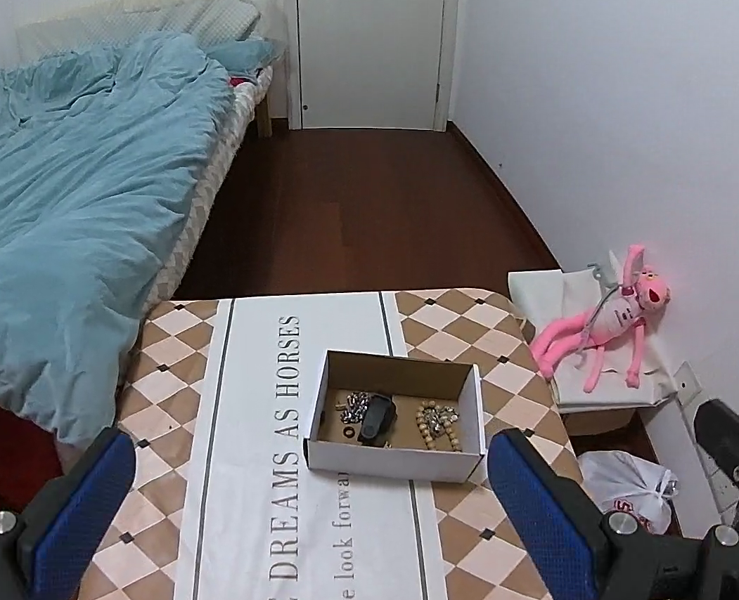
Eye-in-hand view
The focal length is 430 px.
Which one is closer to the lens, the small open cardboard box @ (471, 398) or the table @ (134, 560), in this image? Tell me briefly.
The table, I think.
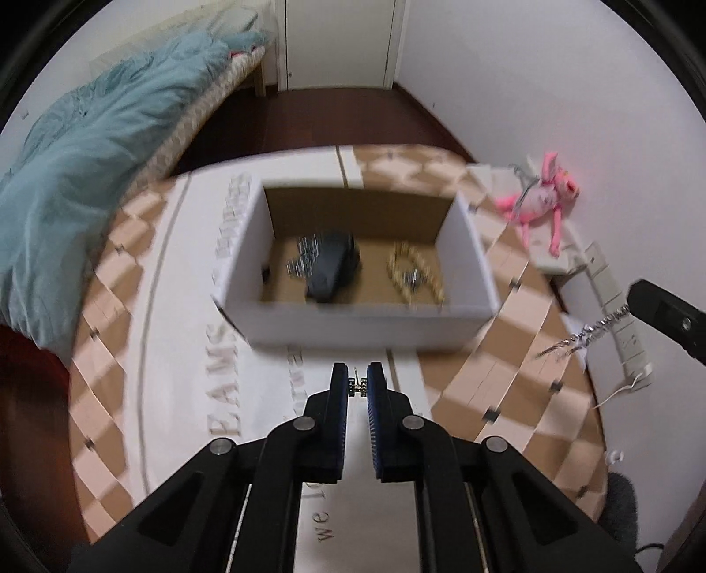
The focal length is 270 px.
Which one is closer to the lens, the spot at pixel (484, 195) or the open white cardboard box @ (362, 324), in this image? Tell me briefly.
The open white cardboard box @ (362, 324), I think.
